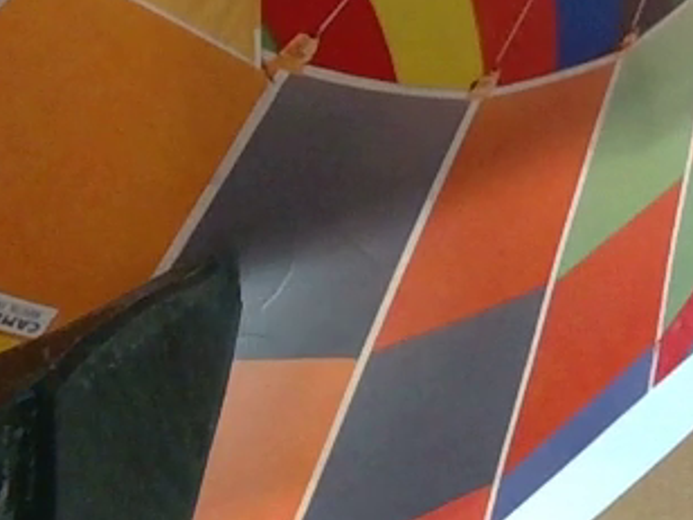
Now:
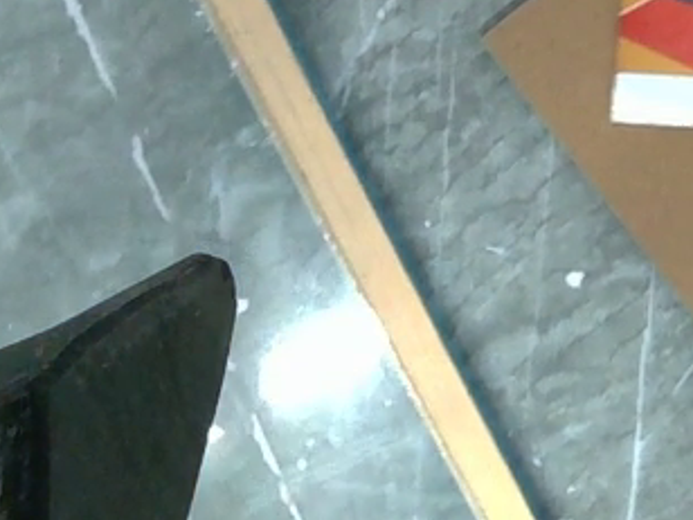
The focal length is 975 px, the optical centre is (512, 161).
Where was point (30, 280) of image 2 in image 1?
out of view
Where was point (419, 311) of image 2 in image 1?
out of view
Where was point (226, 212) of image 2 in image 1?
out of view
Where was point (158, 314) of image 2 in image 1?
on the gripper
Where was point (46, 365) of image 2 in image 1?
on the gripper
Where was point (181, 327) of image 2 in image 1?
on the gripper
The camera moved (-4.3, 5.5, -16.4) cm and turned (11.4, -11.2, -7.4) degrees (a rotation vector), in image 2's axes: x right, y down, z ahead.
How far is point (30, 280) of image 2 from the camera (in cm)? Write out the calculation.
In image 1: out of view, so can't triangulate
Depth ~ 30.0 cm
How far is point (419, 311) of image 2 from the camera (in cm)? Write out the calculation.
In image 1: out of view, so can't triangulate
Depth ~ 30.4 cm
